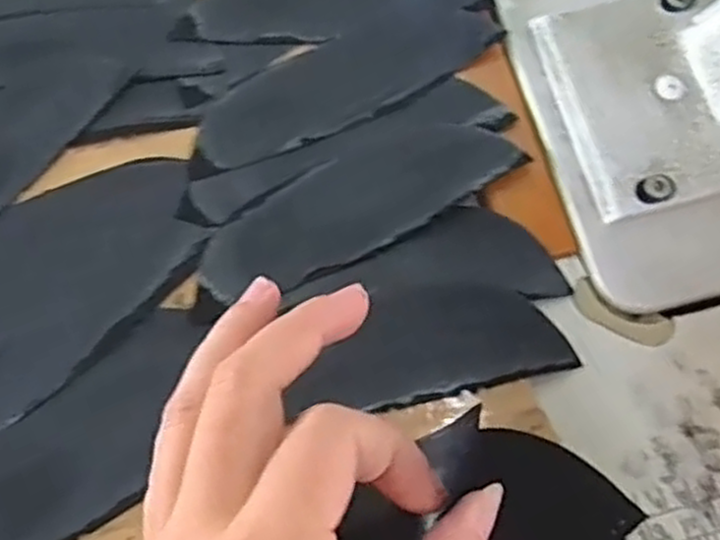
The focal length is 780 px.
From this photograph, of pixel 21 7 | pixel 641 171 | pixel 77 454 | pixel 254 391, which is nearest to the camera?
pixel 254 391

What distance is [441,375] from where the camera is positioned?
30.4cm

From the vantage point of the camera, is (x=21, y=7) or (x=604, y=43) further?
(x=21, y=7)

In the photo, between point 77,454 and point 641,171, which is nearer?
point 77,454

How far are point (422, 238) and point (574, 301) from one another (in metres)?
0.07

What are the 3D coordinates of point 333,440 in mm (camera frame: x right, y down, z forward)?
(-6, 40, 190)

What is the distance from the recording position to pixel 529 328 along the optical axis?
31.7 centimetres

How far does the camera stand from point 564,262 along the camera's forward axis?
333 mm

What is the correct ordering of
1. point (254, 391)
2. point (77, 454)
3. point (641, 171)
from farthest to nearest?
point (641, 171), point (77, 454), point (254, 391)

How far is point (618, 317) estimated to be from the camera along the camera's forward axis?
32.4 cm

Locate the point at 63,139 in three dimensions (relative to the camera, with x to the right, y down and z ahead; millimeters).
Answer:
(-134, -60, 350)

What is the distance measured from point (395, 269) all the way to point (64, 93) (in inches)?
6.93

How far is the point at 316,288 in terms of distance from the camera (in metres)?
0.32

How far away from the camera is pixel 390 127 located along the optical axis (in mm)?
346

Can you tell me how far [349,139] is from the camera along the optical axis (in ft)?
1.13

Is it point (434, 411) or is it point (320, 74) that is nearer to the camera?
point (434, 411)

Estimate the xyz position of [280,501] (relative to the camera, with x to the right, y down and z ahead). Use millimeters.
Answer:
(-17, 50, 177)

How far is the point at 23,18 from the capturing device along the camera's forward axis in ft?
1.24

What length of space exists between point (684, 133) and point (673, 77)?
0.03 meters

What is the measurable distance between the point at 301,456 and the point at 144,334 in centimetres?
14.9

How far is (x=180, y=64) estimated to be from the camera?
0.36m

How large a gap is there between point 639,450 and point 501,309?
0.239 ft

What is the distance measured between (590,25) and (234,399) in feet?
0.81
